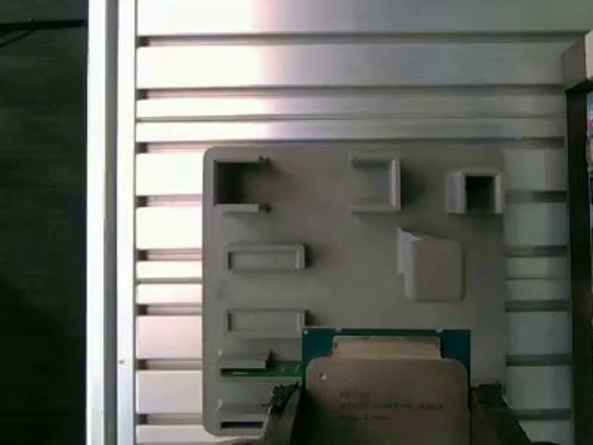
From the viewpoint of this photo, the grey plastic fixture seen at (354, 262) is 0.423m away.
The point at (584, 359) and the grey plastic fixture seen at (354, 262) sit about 0.175m from each other.
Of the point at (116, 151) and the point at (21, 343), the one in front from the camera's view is the point at (116, 151).
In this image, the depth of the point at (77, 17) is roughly 1.304m.
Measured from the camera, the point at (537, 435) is 0.421m away.
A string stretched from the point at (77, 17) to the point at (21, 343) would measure 0.715m.
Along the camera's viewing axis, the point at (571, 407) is 0.417m out.
